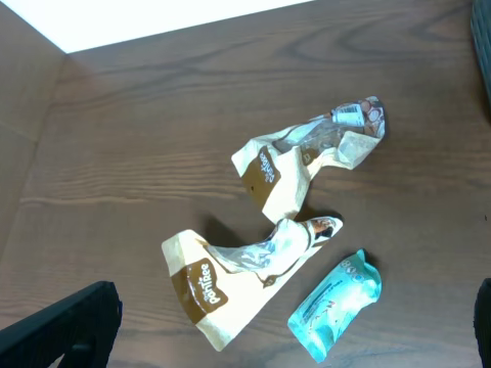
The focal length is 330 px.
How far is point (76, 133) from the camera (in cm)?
63.7
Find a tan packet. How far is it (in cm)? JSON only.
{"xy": [279, 159], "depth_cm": 41.9}
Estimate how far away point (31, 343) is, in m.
0.066
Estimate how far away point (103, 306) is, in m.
0.092
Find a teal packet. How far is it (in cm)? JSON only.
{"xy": [348, 290], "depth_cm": 35.2}
